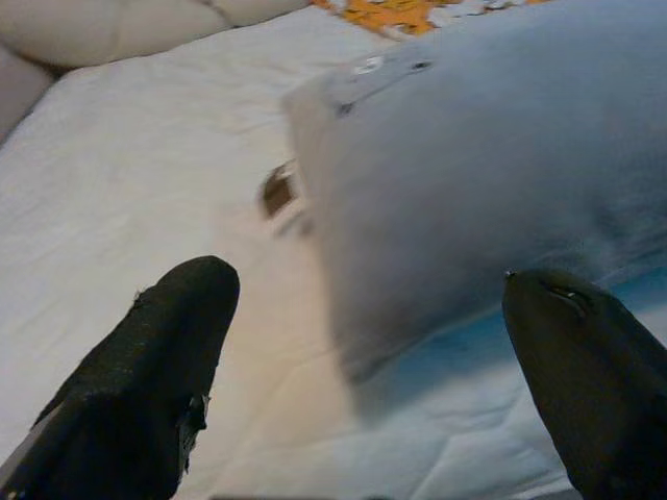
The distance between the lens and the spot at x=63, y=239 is 49.5cm.
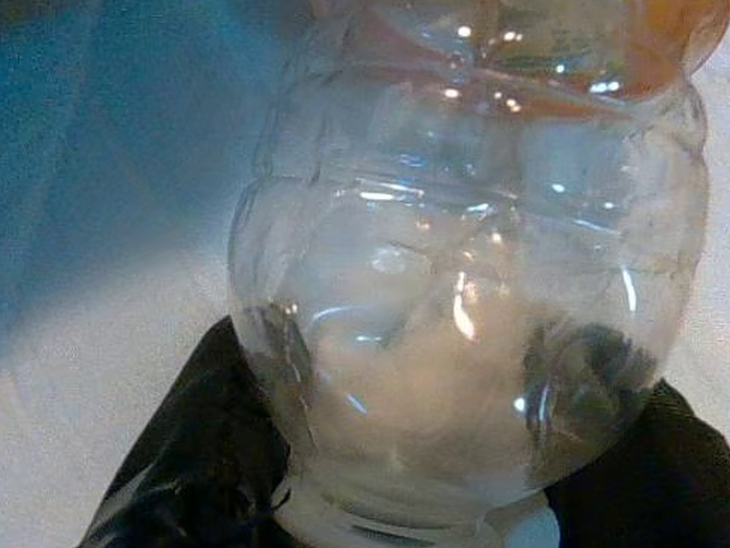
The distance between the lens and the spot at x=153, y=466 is 6.0cm.
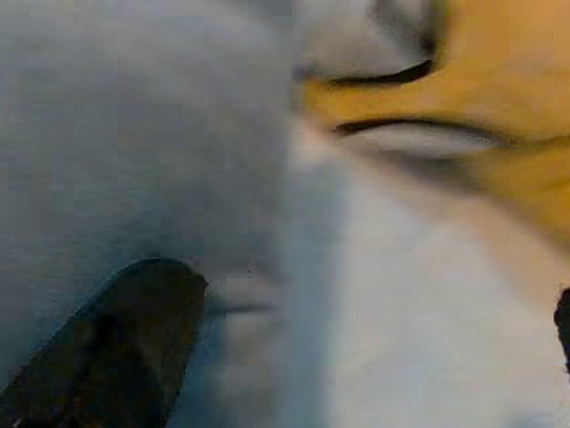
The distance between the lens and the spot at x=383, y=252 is 21.3cm.
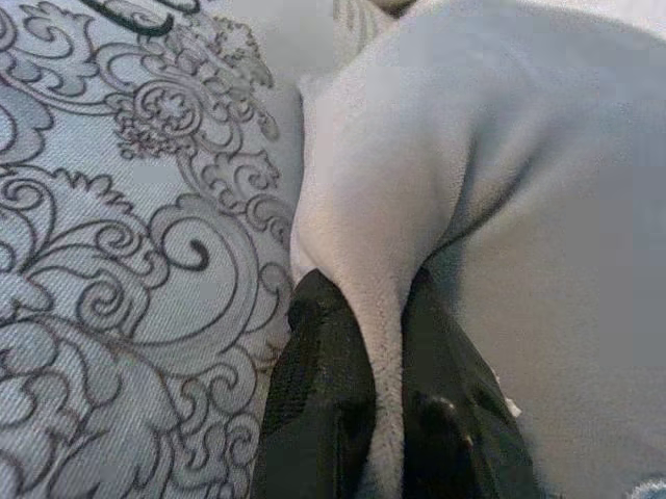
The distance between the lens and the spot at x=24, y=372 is 7.5cm.
